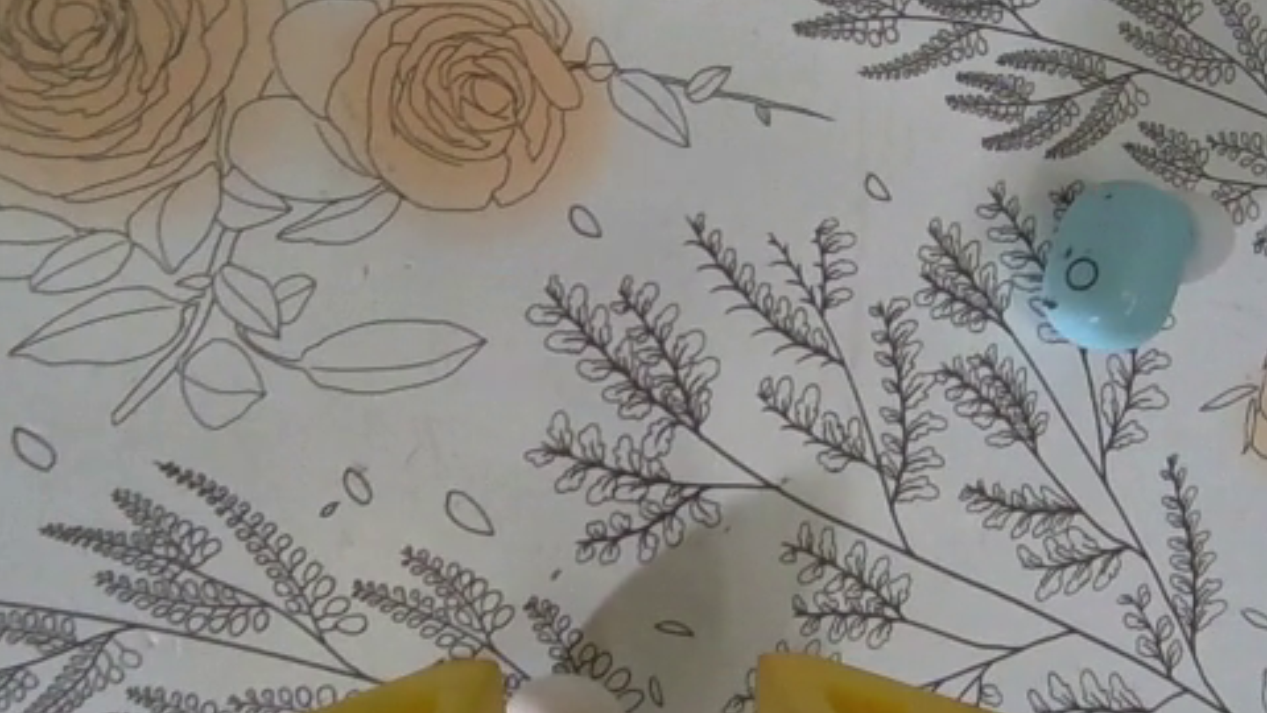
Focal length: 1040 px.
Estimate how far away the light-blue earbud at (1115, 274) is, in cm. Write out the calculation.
True size ≈ 2.1 cm
Edges: (1097, 349), (1139, 180)
Size in the image = √((1139 − 1097)² + (349 − 180)²) = 174 px
Distance = focal length × true size ÷ size in the image = 1040 × 2.1 ÷ 174 = 12.6 cm
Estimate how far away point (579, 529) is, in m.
0.124
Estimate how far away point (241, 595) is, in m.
0.116
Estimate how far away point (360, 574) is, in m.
0.119
